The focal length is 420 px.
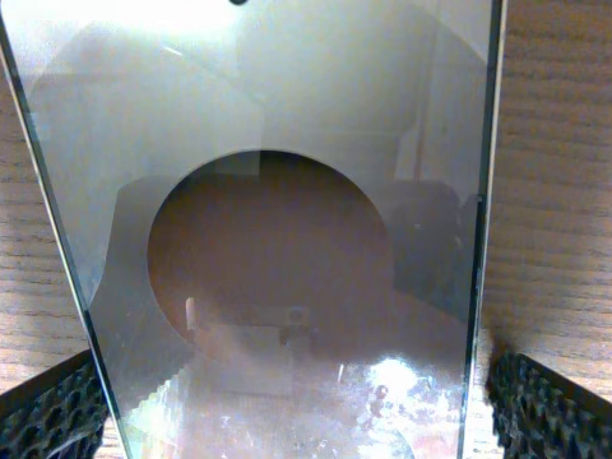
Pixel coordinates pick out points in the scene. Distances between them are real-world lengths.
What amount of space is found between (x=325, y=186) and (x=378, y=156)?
1.0 centimetres

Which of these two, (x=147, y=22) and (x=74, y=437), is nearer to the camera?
(x=147, y=22)

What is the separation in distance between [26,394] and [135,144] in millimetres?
47

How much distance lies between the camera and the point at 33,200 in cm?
8.3

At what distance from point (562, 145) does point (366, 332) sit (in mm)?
52

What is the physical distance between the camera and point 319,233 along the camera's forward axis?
0.243ft

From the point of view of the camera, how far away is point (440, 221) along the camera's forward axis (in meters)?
0.073

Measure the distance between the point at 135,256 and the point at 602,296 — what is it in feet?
0.315

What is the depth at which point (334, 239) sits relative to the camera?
0.074 m

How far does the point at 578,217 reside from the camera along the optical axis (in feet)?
0.271

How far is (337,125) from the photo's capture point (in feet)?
0.220

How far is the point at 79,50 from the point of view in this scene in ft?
0.207

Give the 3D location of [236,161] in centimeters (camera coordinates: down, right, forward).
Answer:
(-1.1, -1.2, 6.9)

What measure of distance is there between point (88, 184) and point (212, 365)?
0.042 meters

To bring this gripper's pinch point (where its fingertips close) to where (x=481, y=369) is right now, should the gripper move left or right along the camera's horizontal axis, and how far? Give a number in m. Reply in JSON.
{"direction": "right", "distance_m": 0.041}

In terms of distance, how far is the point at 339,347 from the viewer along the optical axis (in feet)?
0.270

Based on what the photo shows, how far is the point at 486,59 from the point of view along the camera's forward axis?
64 millimetres

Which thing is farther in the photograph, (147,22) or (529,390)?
(529,390)

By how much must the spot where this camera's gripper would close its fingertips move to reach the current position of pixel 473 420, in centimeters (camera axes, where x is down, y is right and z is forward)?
(1.3, 4.2, 0.5)

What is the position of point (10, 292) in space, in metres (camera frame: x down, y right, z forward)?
(0.014, -0.065, 0.090)

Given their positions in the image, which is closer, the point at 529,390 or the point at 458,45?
the point at 458,45

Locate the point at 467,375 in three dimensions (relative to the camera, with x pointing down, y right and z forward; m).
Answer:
(0.030, 0.033, 0.085)

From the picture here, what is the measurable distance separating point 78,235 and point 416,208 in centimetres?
6.0

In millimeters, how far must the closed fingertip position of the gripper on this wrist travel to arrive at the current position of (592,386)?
68
